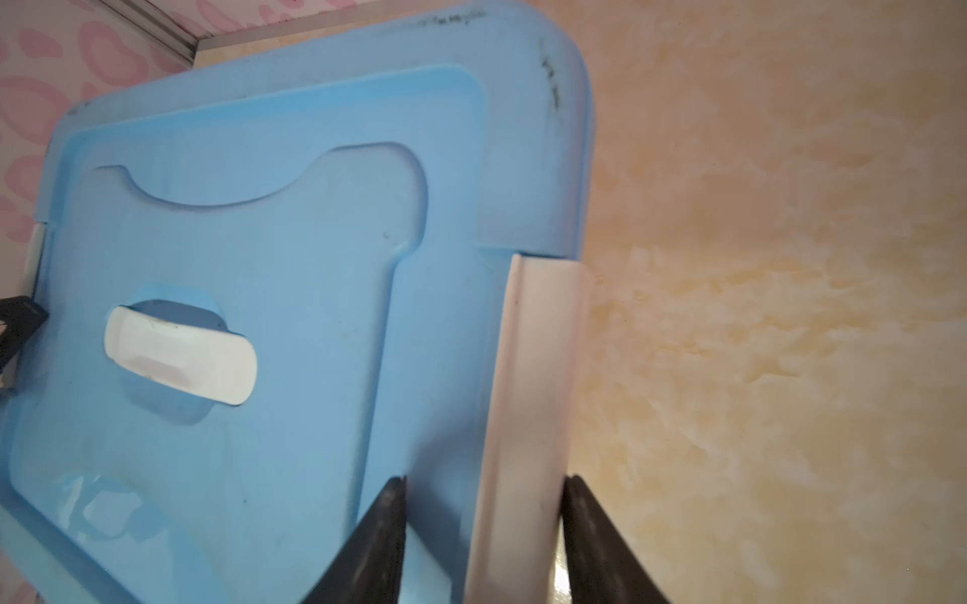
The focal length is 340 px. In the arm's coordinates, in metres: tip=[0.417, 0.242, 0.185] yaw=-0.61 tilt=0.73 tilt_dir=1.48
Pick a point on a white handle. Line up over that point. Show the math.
White handle: pixel (203, 361)
Going straight down, the gripper lands at: (477, 496)
Error right in the picture ≈ -0.115 m
Error up in the picture ≈ 0.035 m
Picture right, in the arm's axes = (cos(yaw), sin(yaw)) = (cos(-0.61), sin(-0.61)) = (0.820, -0.573)
Picture up, in the arm's axes = (-sin(yaw), cos(yaw)) = (0.573, 0.820)
Move = error right × picture right + error up × picture up = -0.115 × (0.820, -0.573) + 0.035 × (0.573, 0.820) = (-0.074, 0.095) m
Target = tip + move = (0.417, 0.242) + (-0.074, 0.095) = (0.343, 0.337) m
Length of the move = √((-0.074)² + 0.095²) = 0.120 m
Already lined up (within 0.02 m)? 0.120 ≥ 0.02, so no
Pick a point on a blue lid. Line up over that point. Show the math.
Blue lid: pixel (300, 202)
Going straight down, the gripper lands at: (477, 496)
Error right in the picture ≈ -0.065 m
Error up in the picture ≈ 0.088 m
Picture right, in the arm's axes = (cos(yaw), sin(yaw)) = (cos(-0.61), sin(-0.61)) = (0.820, -0.573)
Picture up, in the arm's axes = (-sin(yaw), cos(yaw)) = (0.573, 0.820)
Move = error right × picture right + error up × picture up = -0.065 × (0.820, -0.573) + 0.088 × (0.573, 0.820) = (-0.003, 0.109) m
Target = tip + move = (0.417, 0.242) + (-0.003, 0.109) = (0.414, 0.351) m
Length of the move = √((-0.003)² + 0.109²) = 0.109 m
Already lined up (within 0.02 m)? 0.109 ≥ 0.02, so no
